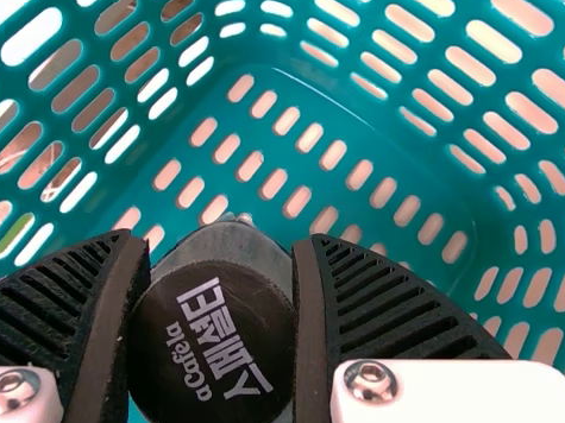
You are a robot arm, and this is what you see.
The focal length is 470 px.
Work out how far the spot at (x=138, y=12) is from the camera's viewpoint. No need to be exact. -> Approximately 191 mm
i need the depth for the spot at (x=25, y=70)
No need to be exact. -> Approximately 159 mm
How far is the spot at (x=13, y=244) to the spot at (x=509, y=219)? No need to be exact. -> Approximately 258 mm
